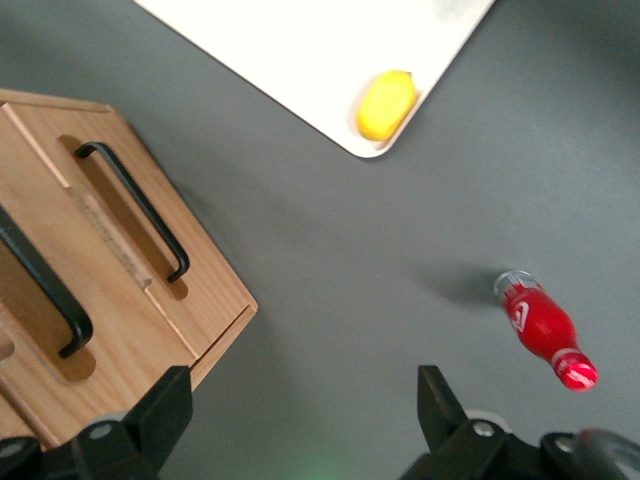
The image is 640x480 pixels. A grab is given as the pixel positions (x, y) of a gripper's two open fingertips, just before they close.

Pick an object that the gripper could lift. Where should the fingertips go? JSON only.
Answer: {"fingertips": [[361, 87], [410, 125]]}

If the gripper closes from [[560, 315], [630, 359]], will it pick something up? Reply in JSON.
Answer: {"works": false, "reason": "misses"}

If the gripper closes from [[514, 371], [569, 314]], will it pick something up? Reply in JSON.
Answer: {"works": false, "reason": "slips"}

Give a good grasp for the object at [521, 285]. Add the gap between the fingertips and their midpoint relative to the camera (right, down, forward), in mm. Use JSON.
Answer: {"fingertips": [[536, 379], [588, 330]], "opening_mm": 63, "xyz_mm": [211, 102, 339]}

